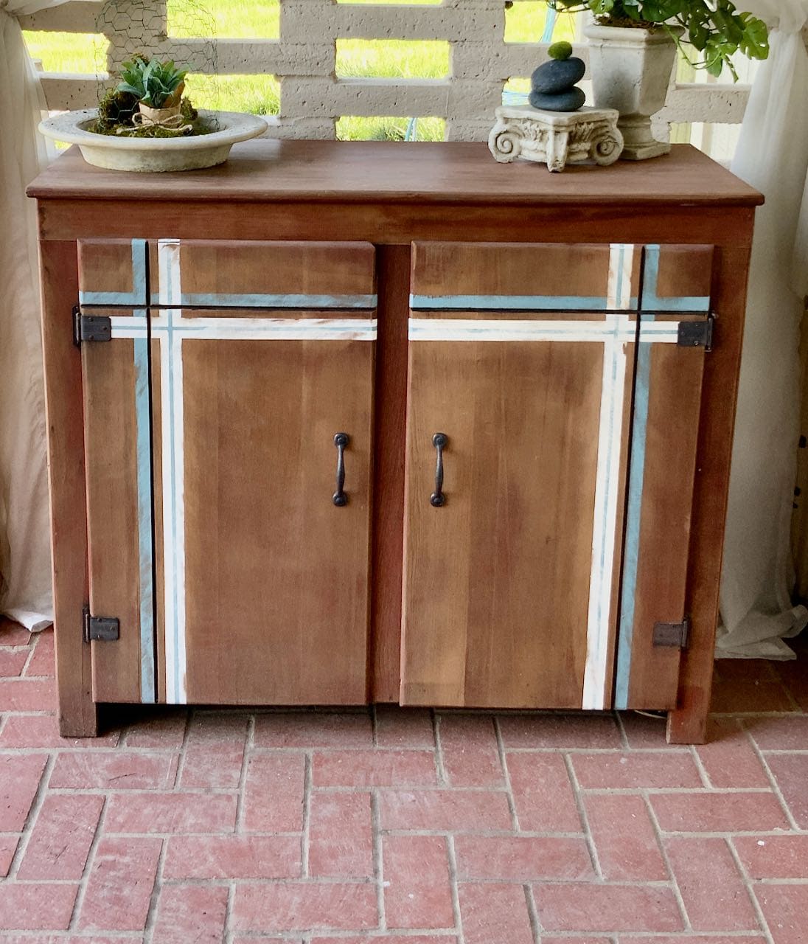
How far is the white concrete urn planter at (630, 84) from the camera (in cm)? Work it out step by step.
Edge pixels: (630, 27), (630, 160)
True size ≈ 29.6 cm
Size in pixels = 160 − 27 = 133 px
Focal length ≈ 1290 px
Depth = focal length × true size ÷ size in pixels = 1290 × 29.6 ÷ 133 = 287.1 cm
